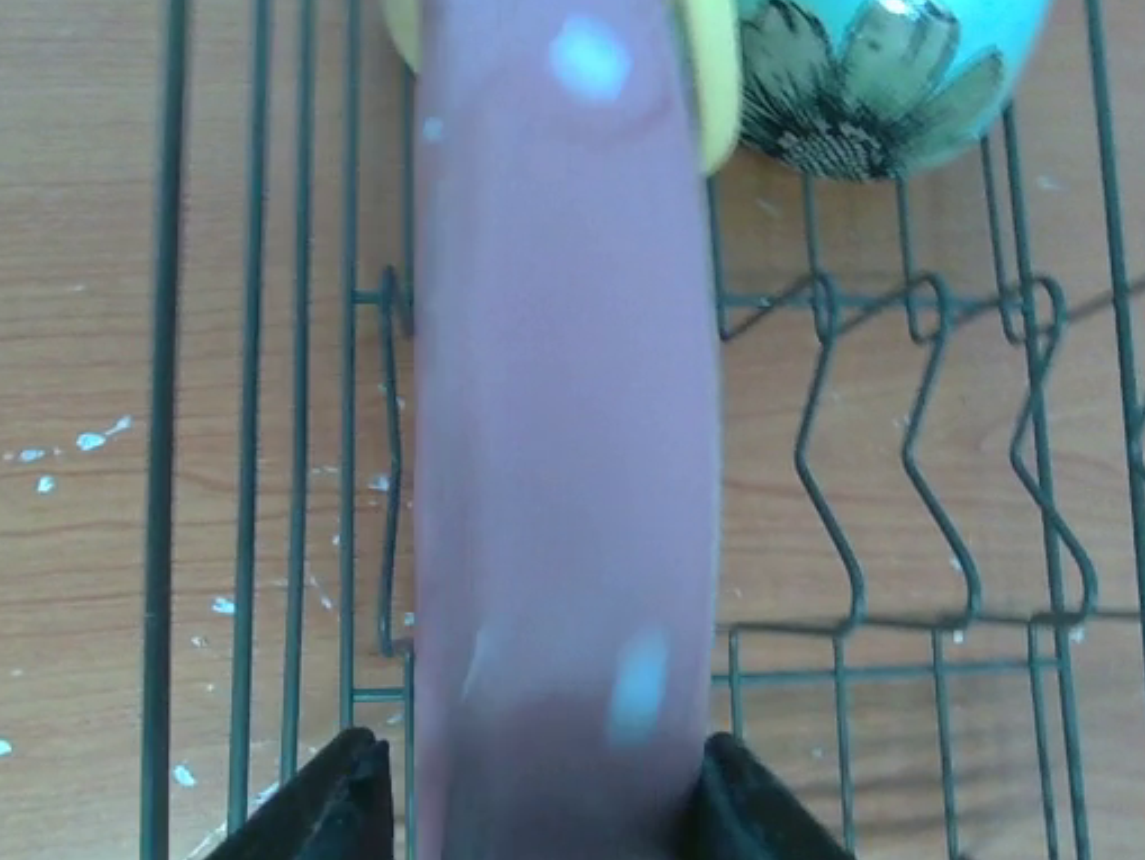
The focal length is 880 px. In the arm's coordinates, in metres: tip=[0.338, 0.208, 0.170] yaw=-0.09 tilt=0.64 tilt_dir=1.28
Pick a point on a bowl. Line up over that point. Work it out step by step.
Bowl: pixel (891, 21)
Spot straight below the gripper: (543, 764)
Error right in the picture ≈ 0.104 m
Error up in the picture ≈ 0.161 m
Picture right, in the arm's axes = (cos(yaw), sin(yaw)) = (cos(-0.09), sin(-0.09)) = (0.996, -0.090)
Picture up, in the arm's axes = (-sin(yaw), cos(yaw)) = (0.090, 0.996)
Move = error right * picture right + error up * picture up = 0.104 * (0.996, -0.090) + 0.161 * (0.090, 0.996) = (0.118, 0.151) m
New position = tip + move = (0.338, 0.208) + (0.118, 0.151) = (0.456, 0.359) m
Length of the move = sqrt(0.118^2 + 0.151^2) = 0.192 m
Lined up before moving (within 0.02 m)? 0.192 >= 0.02, so no
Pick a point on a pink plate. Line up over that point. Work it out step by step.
Pink plate: pixel (565, 494)
Spot straight below the gripper: (543, 764)
Error right in the picture ≈ 0.000 m
Error up in the picture ≈ 0.028 m
Picture right, in the arm's axes = (cos(yaw), sin(yaw)) = (cos(-0.09), sin(-0.09)) = (0.996, -0.090)
Picture up, in the arm's axes = (-sin(yaw), cos(yaw)) = (0.090, 0.996)
Move = error right * picture right + error up * picture up = 0.000 * (0.996, -0.090) + 0.028 * (0.090, 0.996) = (0.003, 0.028) m
New position = tip + move = (0.338, 0.208) + (0.003, 0.028) = (0.341, 0.236) m
Length of the move = sqrt(0.003^2 + 0.028^2) = 0.028 m
Lined up before moving (within 0.02 m)? 0.028 >= 0.02, so no
